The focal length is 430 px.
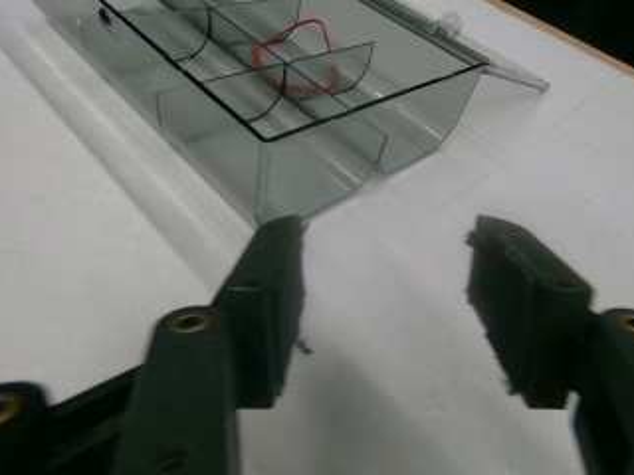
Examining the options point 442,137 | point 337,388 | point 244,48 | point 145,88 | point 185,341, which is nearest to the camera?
point 185,341

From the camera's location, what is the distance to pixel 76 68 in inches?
8.15

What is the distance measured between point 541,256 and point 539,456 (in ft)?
0.244

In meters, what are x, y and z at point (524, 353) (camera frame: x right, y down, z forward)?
(0.037, 0.021, 0.073)

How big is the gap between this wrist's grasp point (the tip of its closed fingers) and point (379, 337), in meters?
0.035

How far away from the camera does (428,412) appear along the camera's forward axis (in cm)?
12.2

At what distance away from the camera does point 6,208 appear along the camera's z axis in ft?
0.486

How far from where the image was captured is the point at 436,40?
19.4 cm

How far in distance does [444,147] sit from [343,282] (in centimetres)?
10.5

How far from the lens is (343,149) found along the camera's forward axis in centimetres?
14.8

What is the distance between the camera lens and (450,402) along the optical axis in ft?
0.408

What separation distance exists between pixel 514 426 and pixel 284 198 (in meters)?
0.100

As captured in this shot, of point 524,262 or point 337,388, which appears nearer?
point 524,262

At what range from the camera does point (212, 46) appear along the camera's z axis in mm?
225

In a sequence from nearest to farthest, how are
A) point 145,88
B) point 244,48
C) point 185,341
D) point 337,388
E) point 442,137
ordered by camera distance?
point 185,341
point 337,388
point 145,88
point 442,137
point 244,48

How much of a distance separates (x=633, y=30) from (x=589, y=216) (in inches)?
59.78

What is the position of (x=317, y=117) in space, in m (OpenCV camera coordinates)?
(0.001, -0.053, 0.190)

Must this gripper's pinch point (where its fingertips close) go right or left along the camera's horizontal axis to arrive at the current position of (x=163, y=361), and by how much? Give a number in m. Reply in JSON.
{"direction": "left", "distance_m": 0.040}

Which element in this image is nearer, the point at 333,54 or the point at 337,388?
the point at 337,388

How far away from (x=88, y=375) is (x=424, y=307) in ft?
0.333

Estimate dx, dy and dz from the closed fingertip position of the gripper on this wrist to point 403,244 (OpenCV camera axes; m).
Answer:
(0.015, -0.004, 0.053)

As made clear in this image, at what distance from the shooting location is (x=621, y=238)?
0.189 meters

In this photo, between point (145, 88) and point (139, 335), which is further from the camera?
point (145, 88)

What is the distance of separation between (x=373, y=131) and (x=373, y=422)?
0.316 feet

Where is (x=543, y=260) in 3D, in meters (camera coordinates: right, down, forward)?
(0.042, 0.004, 0.076)

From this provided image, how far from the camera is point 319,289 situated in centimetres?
14.5

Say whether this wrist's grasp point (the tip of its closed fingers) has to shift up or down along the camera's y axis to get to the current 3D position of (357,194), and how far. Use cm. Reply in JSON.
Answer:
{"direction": "up", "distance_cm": 2.4}
